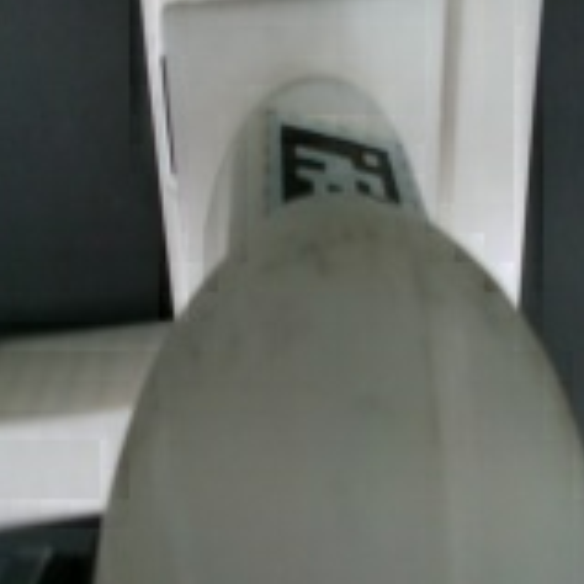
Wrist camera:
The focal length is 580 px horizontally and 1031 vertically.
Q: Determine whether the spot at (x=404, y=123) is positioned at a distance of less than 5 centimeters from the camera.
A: no
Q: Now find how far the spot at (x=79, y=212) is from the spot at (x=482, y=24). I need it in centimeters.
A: Straight line: 12.8 centimeters.
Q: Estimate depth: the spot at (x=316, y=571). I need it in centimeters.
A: 6.3 centimeters.
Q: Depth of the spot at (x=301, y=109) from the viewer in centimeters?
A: About 11.6 centimeters from the camera.
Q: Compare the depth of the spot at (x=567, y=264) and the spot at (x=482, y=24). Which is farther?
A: I think the spot at (x=567, y=264).
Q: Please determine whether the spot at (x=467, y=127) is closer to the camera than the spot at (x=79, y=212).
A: yes
